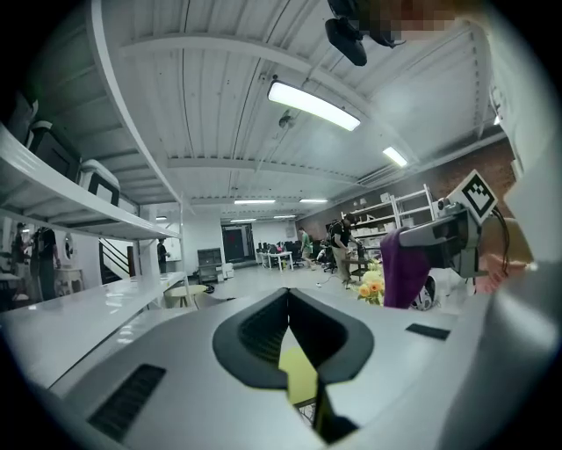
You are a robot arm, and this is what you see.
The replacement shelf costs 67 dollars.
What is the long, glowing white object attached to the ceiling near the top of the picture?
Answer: A ceiling light
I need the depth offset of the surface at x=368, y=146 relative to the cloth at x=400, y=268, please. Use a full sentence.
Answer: Along the optical axis, the surface at x=368, y=146 is offset behind the cloth at x=400, y=268 by 2.14 m.
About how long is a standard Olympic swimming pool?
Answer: 50 metres
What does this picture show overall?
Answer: A fisheye view from a gripper shows a large white workshop-like room with shelves, tables, ceiling lights and several people in the background.
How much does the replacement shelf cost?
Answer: 67 dollars
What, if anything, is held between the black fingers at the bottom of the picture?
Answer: The black fingers do not appear to be holding anything.
